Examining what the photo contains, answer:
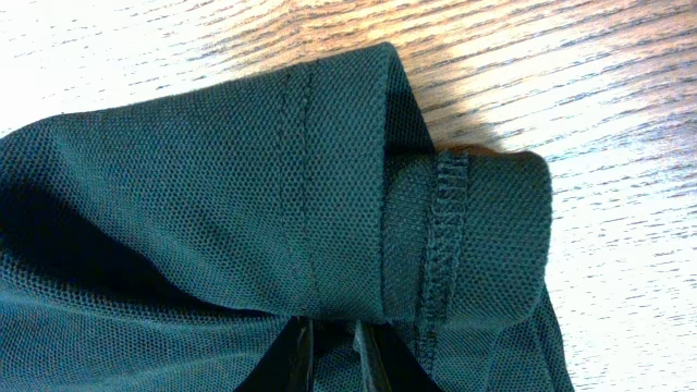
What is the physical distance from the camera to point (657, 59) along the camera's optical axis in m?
0.078

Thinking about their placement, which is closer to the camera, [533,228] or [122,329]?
[533,228]

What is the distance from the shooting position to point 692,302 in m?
0.094

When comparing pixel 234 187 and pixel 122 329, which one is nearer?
pixel 234 187

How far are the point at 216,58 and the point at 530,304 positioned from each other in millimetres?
85

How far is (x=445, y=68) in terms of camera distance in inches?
3.16

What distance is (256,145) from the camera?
6.6 centimetres

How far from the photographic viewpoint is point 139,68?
0.273 ft

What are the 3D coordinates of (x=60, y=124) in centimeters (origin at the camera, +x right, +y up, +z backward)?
(-6.2, 1.5, -7.6)

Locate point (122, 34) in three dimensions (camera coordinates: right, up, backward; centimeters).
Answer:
(-5.2, 3.7, -8.1)

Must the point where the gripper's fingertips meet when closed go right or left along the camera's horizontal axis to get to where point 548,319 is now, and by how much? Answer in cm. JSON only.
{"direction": "right", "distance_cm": 5.4}

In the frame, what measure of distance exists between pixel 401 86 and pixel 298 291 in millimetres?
49

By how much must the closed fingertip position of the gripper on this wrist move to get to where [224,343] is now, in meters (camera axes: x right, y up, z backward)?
(-0.032, -0.005, 0.000)

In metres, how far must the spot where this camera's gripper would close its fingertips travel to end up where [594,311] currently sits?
0.069

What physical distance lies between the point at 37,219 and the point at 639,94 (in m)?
0.143

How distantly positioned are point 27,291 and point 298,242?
7.0cm

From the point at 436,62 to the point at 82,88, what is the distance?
0.280ft

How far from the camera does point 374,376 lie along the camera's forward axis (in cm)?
6.6

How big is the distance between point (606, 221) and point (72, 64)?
13.7 centimetres

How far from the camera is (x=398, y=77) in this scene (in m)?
0.072

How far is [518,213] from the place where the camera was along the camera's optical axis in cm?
6.3

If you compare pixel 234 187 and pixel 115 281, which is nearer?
pixel 234 187

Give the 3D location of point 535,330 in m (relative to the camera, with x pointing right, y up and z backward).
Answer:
(0.049, -0.035, -0.091)

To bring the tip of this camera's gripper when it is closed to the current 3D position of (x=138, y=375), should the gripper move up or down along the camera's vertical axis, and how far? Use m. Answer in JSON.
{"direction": "down", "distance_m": 0.018}

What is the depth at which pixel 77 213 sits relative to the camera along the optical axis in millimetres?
83
